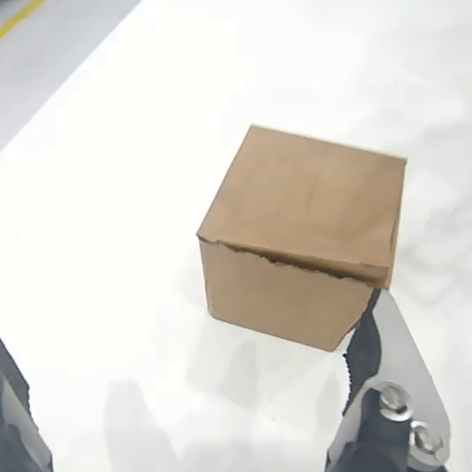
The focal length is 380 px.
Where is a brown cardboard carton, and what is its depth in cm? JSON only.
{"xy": [300, 226], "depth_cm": 16.0}
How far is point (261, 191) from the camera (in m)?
0.174
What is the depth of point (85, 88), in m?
0.369
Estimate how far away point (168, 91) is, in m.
0.352
